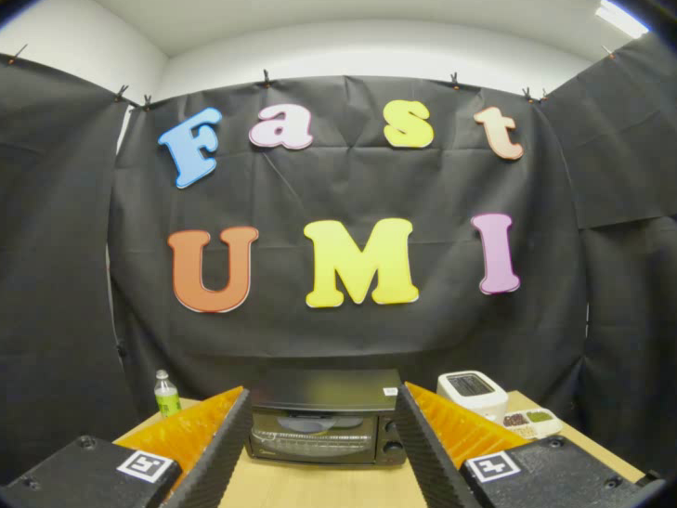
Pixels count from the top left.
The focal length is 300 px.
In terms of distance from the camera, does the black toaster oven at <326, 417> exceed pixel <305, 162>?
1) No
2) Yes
1)
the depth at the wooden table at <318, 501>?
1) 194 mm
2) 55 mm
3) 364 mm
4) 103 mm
3)
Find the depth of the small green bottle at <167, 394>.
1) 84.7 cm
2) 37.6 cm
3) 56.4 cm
3)
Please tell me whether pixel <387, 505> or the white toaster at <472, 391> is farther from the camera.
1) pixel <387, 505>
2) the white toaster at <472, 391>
2)
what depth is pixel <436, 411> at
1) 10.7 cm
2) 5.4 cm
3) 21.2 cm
1)
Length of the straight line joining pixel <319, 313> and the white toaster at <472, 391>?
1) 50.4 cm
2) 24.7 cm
1)
